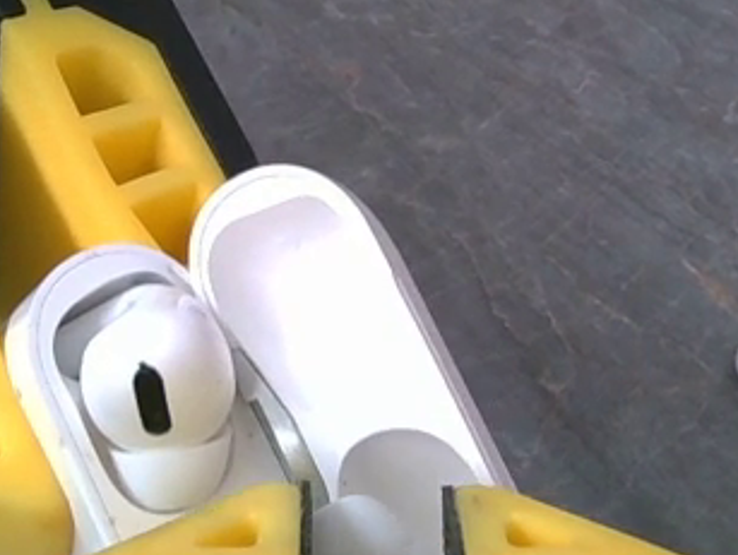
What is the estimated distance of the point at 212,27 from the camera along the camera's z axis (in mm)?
571

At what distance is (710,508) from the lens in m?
0.396

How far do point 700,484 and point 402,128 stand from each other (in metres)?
0.241

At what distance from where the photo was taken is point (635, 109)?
53.3 cm

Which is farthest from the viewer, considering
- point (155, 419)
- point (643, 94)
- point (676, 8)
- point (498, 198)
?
point (676, 8)

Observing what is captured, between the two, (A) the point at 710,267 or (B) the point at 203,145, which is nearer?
(B) the point at 203,145

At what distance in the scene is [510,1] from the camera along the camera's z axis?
0.589m

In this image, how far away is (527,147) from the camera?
1.686ft

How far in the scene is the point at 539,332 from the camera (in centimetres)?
44.5

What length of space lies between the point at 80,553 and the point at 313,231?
42mm

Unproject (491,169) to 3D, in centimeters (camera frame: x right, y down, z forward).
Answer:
(6.6, -5.9, 50.4)

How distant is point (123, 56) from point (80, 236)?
0.027m

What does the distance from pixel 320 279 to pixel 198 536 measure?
0.031 m

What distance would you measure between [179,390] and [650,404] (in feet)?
1.193

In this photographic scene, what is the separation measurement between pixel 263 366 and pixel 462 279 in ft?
1.190

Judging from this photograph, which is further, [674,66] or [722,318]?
[674,66]

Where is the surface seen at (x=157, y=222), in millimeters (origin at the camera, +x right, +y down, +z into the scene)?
(-27, -7, 122)

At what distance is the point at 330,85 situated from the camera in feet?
1.776

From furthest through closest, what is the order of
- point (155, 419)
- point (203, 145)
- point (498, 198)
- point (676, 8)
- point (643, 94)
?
point (676, 8), point (643, 94), point (498, 198), point (203, 145), point (155, 419)

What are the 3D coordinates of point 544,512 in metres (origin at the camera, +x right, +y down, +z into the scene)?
(0.015, 0.020, 0.084)

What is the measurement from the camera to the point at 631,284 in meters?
0.461

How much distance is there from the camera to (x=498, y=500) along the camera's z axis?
0.087 metres

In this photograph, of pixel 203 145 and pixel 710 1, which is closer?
pixel 203 145
